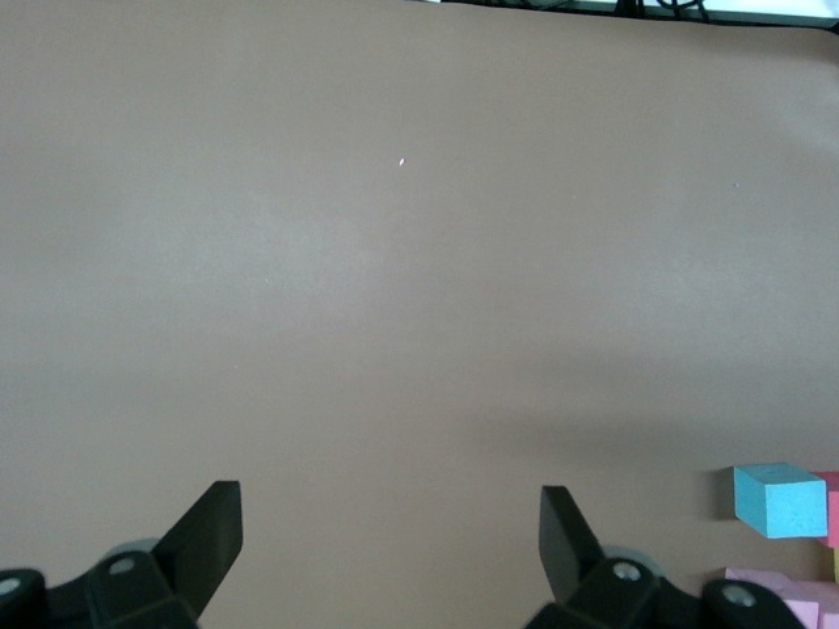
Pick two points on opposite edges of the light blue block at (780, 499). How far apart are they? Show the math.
True span ~ 8.2 cm
Edges: (780, 463), (780, 537)
Span in the image = 537 - 463 = 74 px
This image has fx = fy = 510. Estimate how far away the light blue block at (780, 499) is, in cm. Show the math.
Depth = focal length * true span / span in the image = 510 * 8.2 / 74 = 56.5 cm
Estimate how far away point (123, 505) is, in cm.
60.8
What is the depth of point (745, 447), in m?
0.58
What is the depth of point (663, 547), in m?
0.59
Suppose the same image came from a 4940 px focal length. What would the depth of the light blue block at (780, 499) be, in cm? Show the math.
Depth = focal length * true span / span in the image = 4940 * 8.2 / 74 = 547.4 cm
